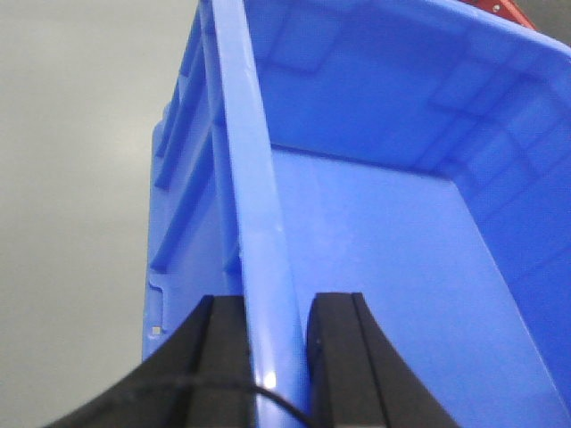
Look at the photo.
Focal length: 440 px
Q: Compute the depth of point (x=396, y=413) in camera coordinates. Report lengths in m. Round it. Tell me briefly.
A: Point (x=396, y=413) is at a depth of 0.07m.
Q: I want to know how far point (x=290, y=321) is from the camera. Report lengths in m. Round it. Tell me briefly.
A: Point (x=290, y=321) lies at roughly 0.11m from the camera.
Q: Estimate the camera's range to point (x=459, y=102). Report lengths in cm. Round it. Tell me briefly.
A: In camera coordinates, point (x=459, y=102) has a depth of 39cm.
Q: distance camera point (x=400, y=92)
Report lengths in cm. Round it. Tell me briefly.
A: The range from the camera to point (x=400, y=92) is 36cm.
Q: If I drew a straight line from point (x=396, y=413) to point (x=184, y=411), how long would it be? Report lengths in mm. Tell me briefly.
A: Straight-line distance, point (x=396, y=413) to point (x=184, y=411): 35mm.
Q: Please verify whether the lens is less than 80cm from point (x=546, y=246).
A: yes
